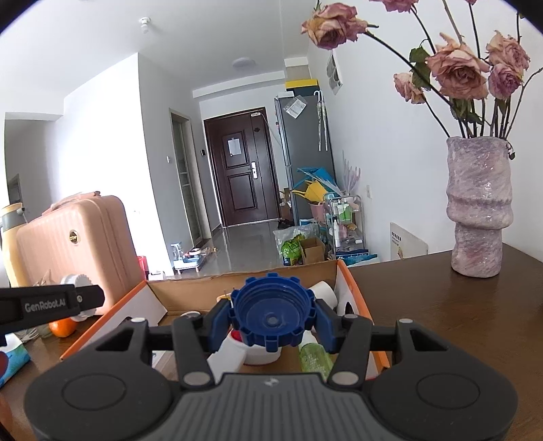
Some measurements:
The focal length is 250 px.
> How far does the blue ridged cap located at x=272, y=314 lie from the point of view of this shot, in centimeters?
14.2 centimeters, roughly.
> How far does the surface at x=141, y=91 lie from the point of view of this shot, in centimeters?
222.2 centimeters, roughly.
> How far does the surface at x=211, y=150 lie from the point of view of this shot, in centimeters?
453.8 centimeters, roughly.
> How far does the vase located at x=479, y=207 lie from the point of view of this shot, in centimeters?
30.5 centimeters, roughly.
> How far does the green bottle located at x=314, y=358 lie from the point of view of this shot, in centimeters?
23.8 centimeters, roughly.
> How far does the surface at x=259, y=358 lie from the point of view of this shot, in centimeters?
21.7 centimeters, roughly.
